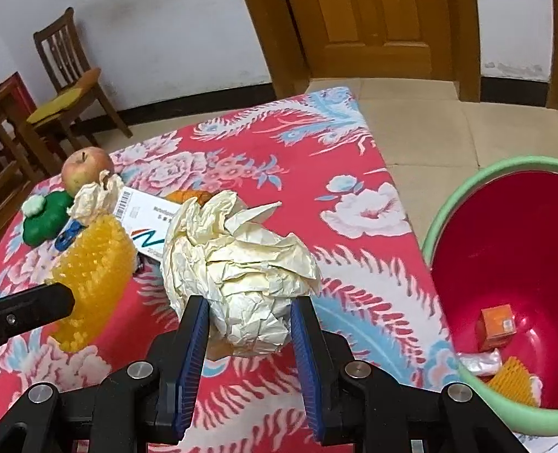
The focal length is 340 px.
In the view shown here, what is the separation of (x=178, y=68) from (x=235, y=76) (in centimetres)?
33.1

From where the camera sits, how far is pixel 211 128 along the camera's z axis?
431 millimetres

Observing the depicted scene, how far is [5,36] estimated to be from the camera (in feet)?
5.246

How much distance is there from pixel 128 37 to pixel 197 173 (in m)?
1.672

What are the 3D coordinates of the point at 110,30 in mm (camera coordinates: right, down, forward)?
(-919, -1097, 1490)

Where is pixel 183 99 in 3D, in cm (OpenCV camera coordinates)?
(-53.5, -71.9, 177.1)

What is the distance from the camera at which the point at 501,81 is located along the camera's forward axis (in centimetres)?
112.7

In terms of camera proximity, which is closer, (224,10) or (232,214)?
(232,214)

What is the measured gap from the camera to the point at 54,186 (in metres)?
0.478

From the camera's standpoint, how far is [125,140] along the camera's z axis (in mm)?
1887

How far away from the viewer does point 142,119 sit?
197.1cm

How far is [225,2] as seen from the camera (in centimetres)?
126.7

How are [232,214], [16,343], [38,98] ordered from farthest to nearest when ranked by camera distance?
[38,98]
[16,343]
[232,214]

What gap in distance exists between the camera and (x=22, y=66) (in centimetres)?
180.9

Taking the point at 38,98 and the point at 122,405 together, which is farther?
the point at 38,98

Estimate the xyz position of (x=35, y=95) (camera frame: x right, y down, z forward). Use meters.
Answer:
(-1.877, -1.024, 1.994)

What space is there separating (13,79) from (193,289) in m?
2.409

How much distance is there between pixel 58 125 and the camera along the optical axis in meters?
1.428

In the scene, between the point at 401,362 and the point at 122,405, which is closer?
the point at 122,405

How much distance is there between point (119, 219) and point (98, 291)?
0.133 metres

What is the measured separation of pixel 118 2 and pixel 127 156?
4.995 ft

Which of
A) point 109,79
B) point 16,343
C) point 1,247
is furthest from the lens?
point 109,79

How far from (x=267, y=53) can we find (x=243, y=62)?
137mm
